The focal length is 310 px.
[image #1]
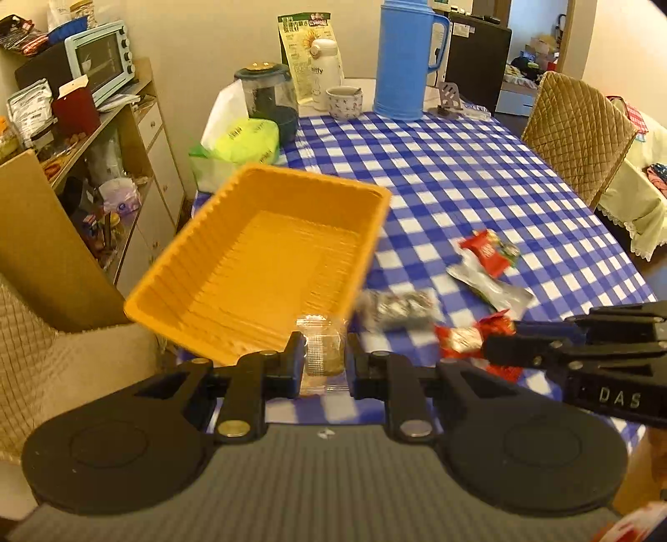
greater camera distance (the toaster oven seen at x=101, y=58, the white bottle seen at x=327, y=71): toaster oven
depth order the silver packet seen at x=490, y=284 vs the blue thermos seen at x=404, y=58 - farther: blue thermos
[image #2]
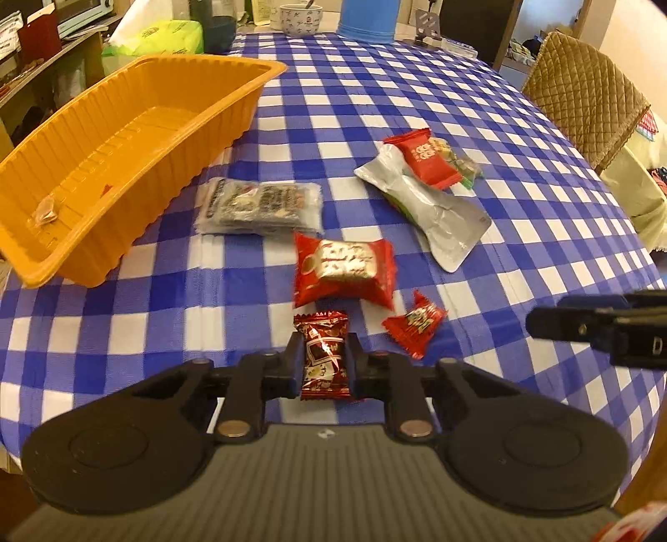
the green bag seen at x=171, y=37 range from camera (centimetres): 32
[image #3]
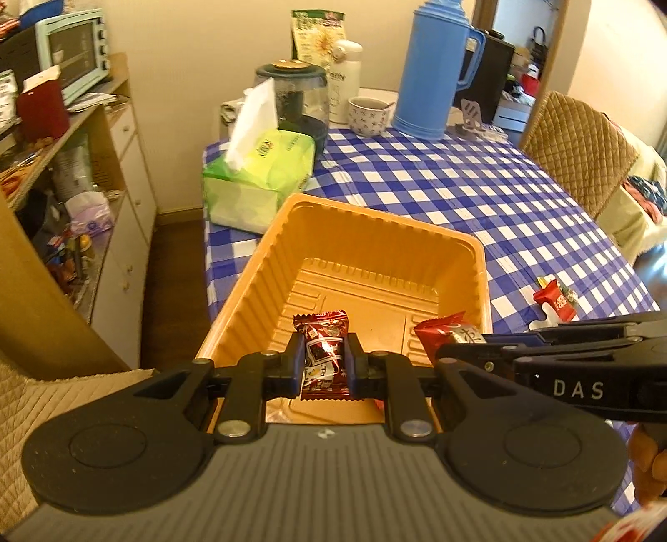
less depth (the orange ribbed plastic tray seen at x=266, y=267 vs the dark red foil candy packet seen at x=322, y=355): dark red foil candy packet
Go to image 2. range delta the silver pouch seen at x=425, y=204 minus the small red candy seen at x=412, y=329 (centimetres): 5
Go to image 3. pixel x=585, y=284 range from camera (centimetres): 37
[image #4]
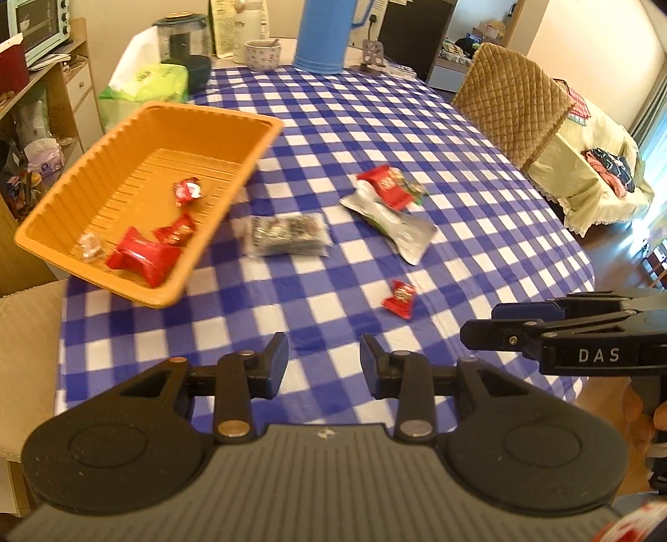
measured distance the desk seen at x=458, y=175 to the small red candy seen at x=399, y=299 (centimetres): 30
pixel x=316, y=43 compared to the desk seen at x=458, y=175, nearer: desk seen at x=458, y=175
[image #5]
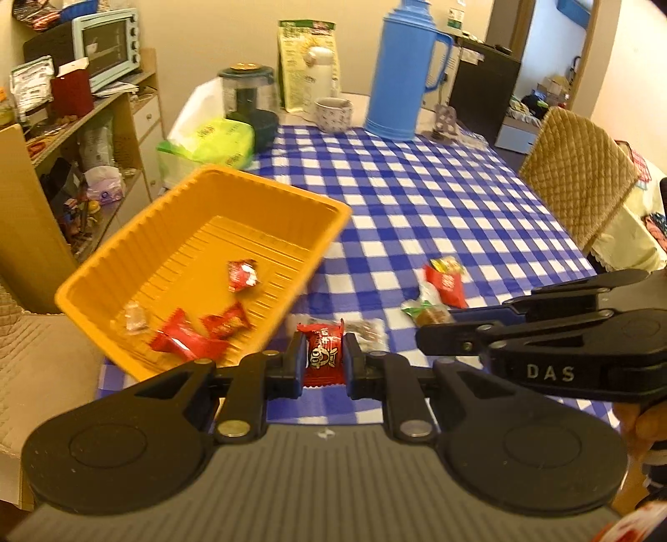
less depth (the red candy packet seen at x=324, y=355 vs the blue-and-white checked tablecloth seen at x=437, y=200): red candy packet
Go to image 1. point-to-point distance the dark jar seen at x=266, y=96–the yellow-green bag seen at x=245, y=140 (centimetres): 10
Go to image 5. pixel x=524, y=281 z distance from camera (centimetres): 40
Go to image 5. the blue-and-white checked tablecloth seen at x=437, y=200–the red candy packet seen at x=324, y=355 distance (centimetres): 44
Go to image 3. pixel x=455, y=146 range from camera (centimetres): 63
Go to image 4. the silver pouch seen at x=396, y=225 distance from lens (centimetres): 34
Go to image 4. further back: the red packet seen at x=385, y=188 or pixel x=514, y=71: pixel x=514, y=71
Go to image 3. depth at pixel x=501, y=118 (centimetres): 288
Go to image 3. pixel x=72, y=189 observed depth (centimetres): 75
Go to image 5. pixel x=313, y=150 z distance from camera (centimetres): 57
